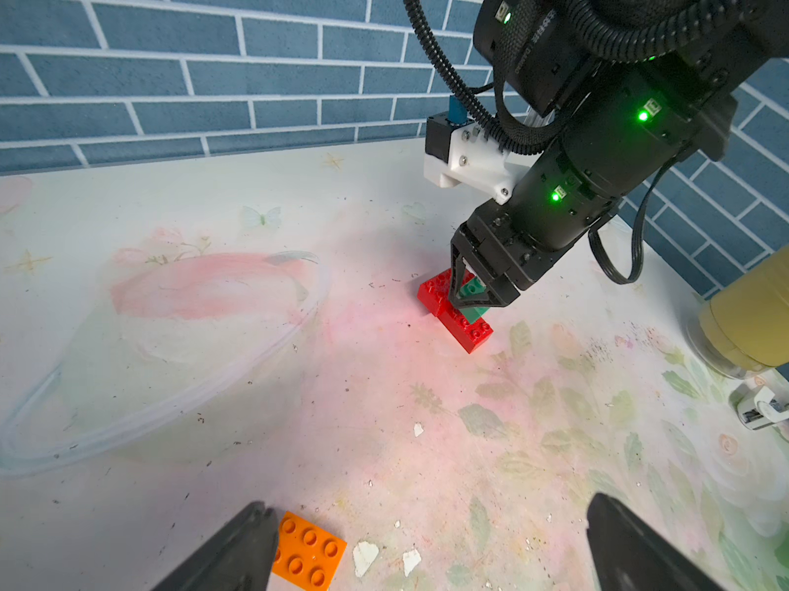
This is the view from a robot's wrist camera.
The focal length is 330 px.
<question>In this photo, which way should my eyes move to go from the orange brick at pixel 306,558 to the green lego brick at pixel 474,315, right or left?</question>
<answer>right</answer>
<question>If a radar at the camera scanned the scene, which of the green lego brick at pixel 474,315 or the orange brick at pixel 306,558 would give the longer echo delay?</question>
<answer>the green lego brick</answer>
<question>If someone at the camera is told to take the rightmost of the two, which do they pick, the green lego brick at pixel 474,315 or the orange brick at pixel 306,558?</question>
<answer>the green lego brick</answer>
